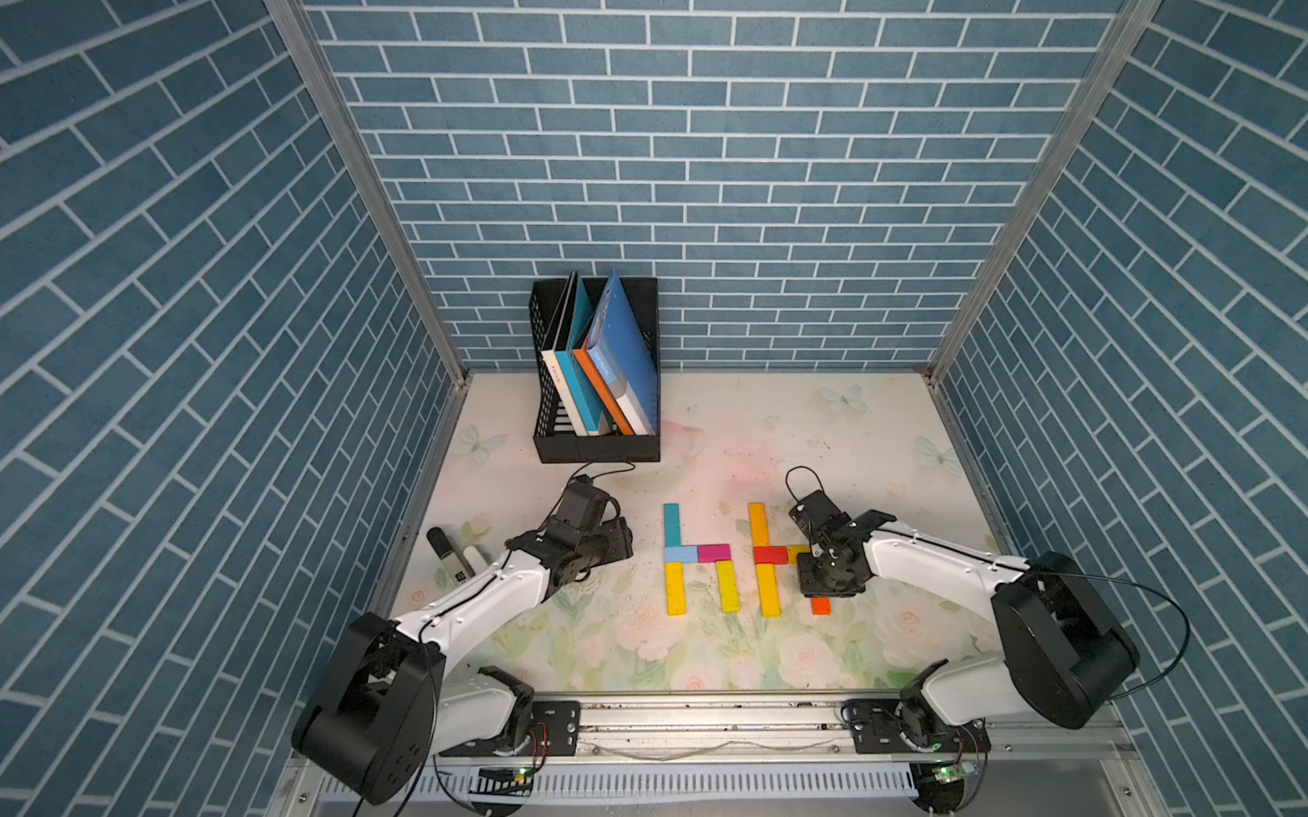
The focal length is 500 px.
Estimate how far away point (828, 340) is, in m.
1.22
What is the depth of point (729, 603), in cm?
86.9
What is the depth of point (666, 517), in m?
0.98
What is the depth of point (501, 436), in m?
1.12
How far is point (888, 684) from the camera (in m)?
0.80
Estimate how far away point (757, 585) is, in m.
0.90
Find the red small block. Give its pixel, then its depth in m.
(761, 555), 0.937 m
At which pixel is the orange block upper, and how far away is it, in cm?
(758, 519), 98.0 cm
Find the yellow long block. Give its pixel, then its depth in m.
(675, 580), 0.898 m
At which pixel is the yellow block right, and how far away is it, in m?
(768, 585), 0.895 m
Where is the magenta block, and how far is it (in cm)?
(706, 553), 92.0 cm
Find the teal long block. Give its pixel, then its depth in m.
(672, 521), 0.981 m
